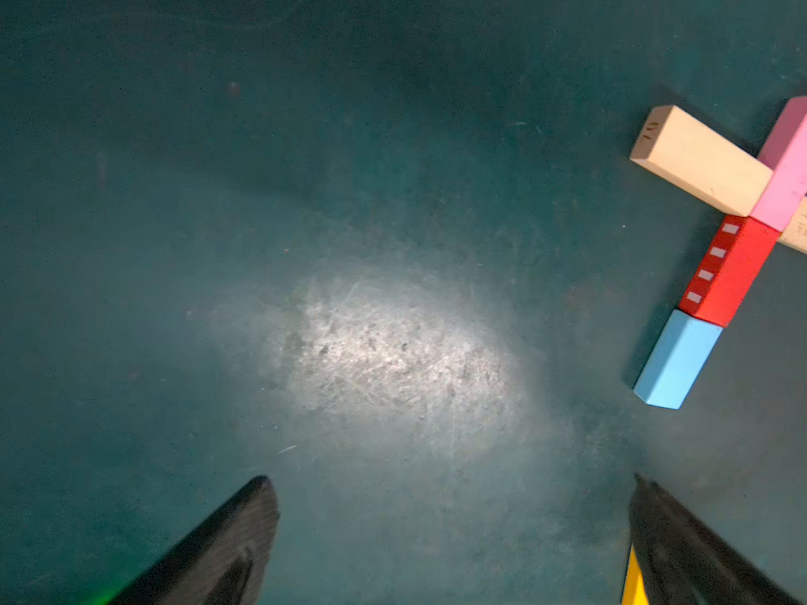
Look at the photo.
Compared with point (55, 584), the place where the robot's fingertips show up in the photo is higher.
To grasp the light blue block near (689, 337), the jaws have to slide right.
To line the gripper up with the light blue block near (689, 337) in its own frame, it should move 13.8 centimetres right and 2.6 centimetres down.
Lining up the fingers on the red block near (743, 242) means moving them 15.7 centimetres right and 2.5 centimetres up.
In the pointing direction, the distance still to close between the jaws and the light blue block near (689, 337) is 11.7 centimetres.
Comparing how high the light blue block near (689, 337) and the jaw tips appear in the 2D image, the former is higher.
